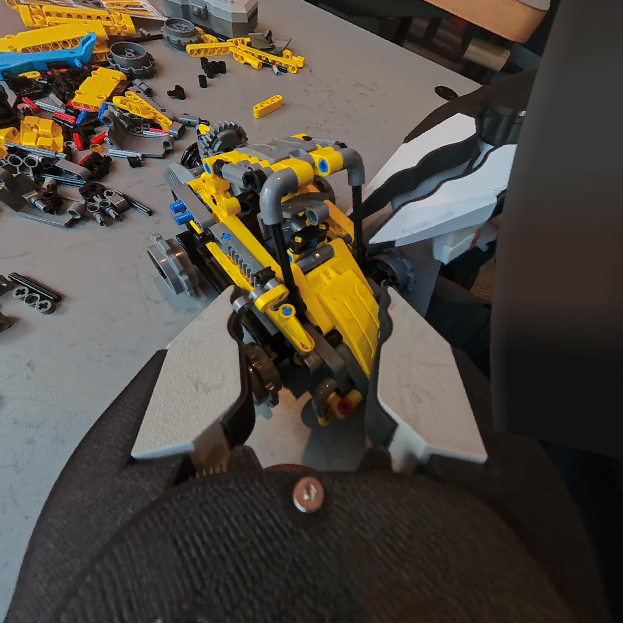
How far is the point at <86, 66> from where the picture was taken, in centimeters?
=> about 24.0 centimeters
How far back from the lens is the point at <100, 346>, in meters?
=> about 0.148 meters
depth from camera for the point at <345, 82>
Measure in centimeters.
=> about 32.2 centimeters
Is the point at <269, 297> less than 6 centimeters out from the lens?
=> no
